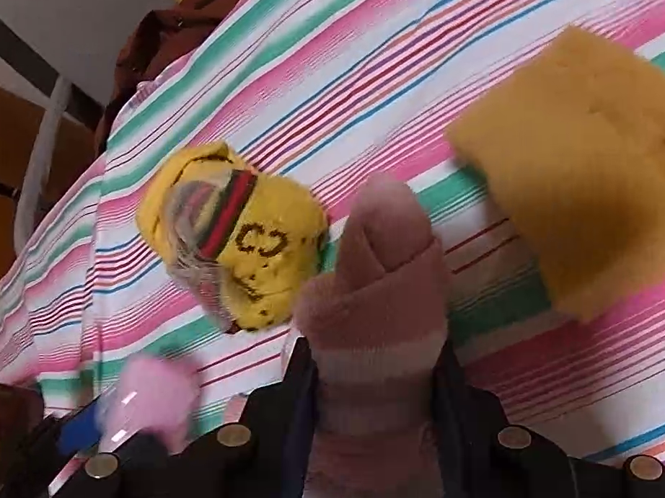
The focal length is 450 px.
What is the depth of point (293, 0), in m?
0.230
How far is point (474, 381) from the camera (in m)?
0.123
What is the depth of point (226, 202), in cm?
13.8
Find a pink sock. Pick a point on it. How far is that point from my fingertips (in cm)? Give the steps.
Where the fingertips would meet: pixel (374, 357), depth: about 12.9 cm
Pink sock: pixel (371, 321), depth: about 9.9 cm
Forward = object depth - fingertip depth = 9.9 - 12.9 = -3.0 cm
Right of the fingertips: about -0.1 cm
Down from the fingertips: about -1.7 cm
Straight-line distance = sqrt(forward^2 + right^2 + down^2) = sqrt((-3.0)^2 + (-0.1)^2 + (-1.7)^2) = 3.4 cm
